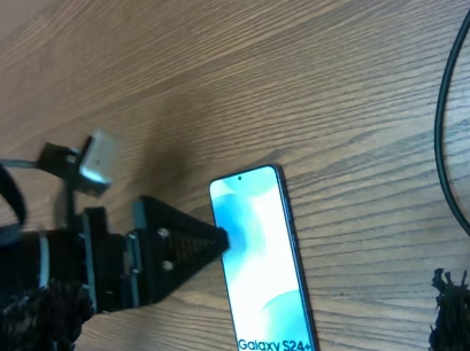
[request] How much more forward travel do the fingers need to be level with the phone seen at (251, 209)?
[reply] 19.7 cm.
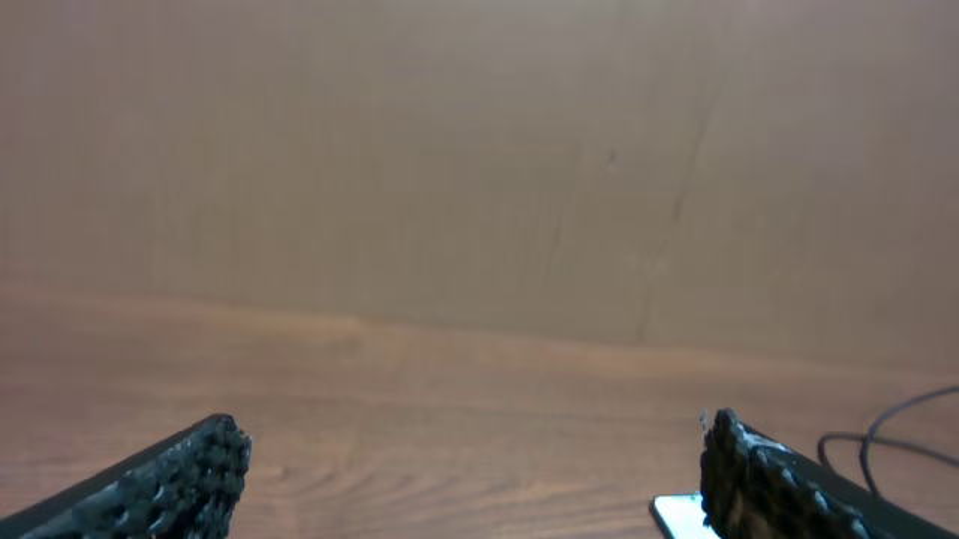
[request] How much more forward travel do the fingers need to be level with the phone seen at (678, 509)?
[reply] 19.3 cm.
